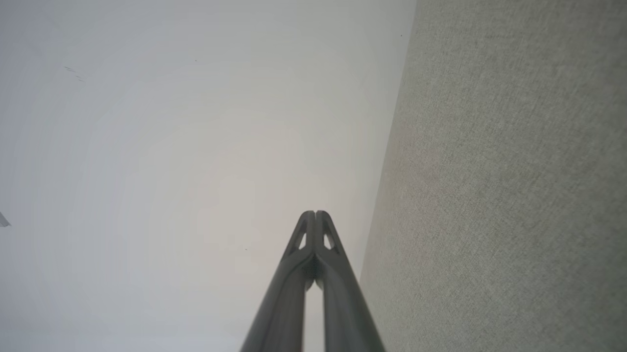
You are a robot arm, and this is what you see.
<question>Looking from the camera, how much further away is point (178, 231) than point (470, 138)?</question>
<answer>approx. 516 mm</answer>
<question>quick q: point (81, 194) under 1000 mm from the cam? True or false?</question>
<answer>true</answer>
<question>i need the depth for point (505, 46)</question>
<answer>approx. 153 mm</answer>
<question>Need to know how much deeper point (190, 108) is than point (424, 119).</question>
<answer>approx. 282 mm</answer>
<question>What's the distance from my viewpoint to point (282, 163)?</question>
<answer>approx. 618 mm</answer>
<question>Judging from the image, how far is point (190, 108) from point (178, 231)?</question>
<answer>approx. 367 mm</answer>
